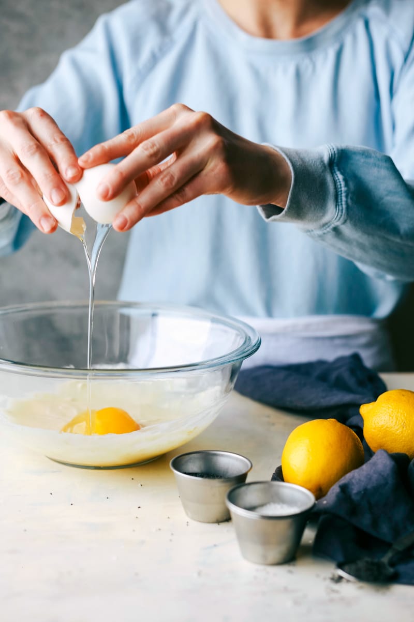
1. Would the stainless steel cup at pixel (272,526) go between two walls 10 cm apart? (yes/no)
Yes
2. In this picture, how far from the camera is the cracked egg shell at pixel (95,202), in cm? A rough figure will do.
About 75 cm
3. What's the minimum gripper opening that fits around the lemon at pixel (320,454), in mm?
About 61 mm
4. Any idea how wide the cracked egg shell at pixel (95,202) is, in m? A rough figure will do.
About 0.04 m
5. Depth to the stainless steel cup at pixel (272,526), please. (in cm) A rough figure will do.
About 62 cm
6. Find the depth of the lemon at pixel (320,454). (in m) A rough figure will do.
About 0.70 m
